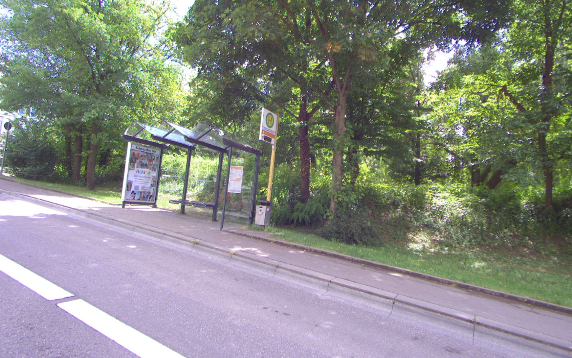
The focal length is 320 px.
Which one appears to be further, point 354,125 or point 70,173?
point 70,173

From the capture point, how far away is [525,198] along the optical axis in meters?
13.9

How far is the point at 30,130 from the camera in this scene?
1966 centimetres

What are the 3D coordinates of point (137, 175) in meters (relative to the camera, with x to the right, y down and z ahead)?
(-5.28, -0.13, 11.47)

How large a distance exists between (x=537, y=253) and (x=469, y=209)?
282 centimetres

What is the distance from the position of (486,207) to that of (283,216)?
7.88 m

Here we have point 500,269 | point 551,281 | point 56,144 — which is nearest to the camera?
point 551,281

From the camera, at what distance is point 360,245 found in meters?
9.47

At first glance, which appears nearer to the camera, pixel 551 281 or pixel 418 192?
pixel 551 281

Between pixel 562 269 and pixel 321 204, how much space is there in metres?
6.87

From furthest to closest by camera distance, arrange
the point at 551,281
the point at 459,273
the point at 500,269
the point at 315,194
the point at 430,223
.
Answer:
the point at 315,194
the point at 430,223
the point at 500,269
the point at 551,281
the point at 459,273

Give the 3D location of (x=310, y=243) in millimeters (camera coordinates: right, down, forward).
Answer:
(595, 1534, 7951)

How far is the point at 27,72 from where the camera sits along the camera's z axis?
488 inches

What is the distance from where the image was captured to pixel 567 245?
9.76 m

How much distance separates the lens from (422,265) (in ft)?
23.9

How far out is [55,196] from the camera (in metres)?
11.9

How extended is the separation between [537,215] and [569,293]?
6026 mm

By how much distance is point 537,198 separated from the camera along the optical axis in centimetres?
1239

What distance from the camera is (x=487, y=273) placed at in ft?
25.1

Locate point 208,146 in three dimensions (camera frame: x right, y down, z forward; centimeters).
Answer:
(-247, -98, 1021)

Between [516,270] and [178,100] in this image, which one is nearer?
[516,270]

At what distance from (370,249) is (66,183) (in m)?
18.2

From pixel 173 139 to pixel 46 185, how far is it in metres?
8.62
